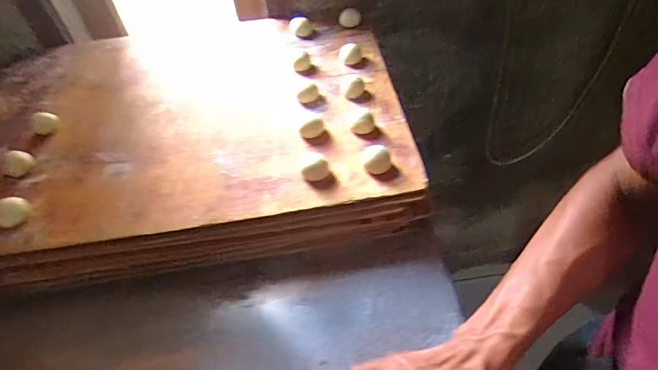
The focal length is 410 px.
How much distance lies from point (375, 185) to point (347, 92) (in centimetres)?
17.0

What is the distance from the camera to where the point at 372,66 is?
611mm

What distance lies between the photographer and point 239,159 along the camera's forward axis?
0.50m

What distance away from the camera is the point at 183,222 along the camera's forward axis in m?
0.44

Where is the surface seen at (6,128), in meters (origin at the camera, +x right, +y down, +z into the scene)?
(-0.442, -0.077, 0.565)

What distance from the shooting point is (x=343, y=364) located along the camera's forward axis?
393mm

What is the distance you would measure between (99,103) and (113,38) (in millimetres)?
213

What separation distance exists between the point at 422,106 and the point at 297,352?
0.70 m

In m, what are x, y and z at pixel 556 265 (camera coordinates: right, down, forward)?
(0.196, 0.070, 0.355)

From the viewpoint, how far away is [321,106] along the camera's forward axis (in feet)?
1.83

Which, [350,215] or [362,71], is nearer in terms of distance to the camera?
[350,215]

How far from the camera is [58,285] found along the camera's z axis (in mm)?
468

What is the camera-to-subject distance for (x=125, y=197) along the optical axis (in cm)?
47.0

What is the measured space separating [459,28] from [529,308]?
67.9 centimetres

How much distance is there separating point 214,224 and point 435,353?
0.831ft

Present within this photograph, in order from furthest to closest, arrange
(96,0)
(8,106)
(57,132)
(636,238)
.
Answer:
(96,0) > (8,106) > (57,132) > (636,238)

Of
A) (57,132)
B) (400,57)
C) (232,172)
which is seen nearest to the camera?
(232,172)

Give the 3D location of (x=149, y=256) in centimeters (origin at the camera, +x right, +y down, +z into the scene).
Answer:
(-20.0, 8.0, 45.8)

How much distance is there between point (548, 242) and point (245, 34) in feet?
1.98

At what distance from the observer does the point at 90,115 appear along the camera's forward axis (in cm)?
56.4

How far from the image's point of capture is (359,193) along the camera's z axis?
44.9 centimetres

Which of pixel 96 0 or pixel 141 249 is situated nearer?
pixel 141 249

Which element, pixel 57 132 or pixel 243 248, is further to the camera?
pixel 57 132
